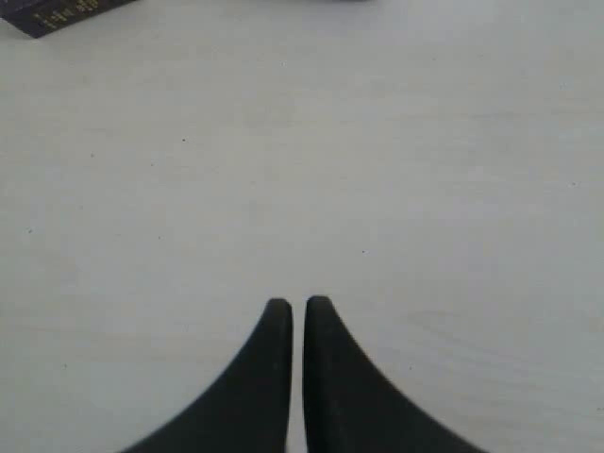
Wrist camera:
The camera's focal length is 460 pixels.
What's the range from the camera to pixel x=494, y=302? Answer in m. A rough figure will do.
0.24 metres.
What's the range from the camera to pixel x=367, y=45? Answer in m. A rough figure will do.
0.27 metres.
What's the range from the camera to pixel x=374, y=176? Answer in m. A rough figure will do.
0.26 metres.
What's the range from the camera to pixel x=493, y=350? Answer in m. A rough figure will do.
0.23 metres.
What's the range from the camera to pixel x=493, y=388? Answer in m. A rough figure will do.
0.23 metres.
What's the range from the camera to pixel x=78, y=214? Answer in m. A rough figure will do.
0.30 metres.
